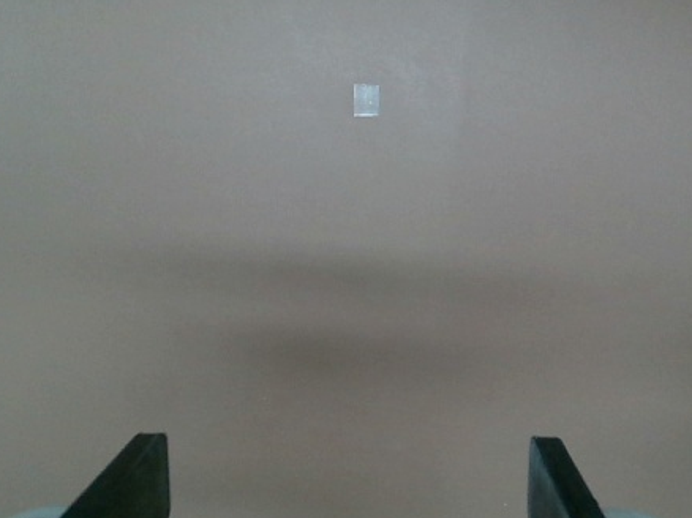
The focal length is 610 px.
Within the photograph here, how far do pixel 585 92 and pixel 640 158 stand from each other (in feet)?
0.282

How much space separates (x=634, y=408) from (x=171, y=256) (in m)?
0.494

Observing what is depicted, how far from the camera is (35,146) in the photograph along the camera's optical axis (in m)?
0.596

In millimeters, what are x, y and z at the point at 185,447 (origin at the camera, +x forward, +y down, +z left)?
(648, 191, 162)

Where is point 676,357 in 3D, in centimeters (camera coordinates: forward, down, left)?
(61.2, 10.2, -34.0)

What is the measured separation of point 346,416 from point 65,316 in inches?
11.65

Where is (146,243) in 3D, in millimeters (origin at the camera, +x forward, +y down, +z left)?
(610, -15, 193)

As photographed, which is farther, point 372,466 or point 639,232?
point 372,466

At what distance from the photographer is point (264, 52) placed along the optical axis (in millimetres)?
570

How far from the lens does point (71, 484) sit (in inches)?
25.98

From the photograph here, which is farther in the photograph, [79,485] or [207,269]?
[79,485]

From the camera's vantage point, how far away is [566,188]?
58.3 centimetres

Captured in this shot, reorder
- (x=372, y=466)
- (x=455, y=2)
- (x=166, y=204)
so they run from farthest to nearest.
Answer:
(x=372, y=466) > (x=166, y=204) > (x=455, y=2)

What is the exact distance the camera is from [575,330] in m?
0.610

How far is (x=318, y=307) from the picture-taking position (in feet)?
2.017

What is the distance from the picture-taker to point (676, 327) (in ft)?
1.986

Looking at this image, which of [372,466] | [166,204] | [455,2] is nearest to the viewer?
[455,2]

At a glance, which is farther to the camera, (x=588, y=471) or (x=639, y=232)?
(x=588, y=471)

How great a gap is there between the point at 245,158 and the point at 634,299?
1.347ft

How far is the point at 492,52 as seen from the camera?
0.561 metres

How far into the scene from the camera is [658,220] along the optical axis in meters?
0.585

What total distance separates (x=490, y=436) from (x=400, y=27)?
419 millimetres

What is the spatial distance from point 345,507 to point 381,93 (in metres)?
0.424
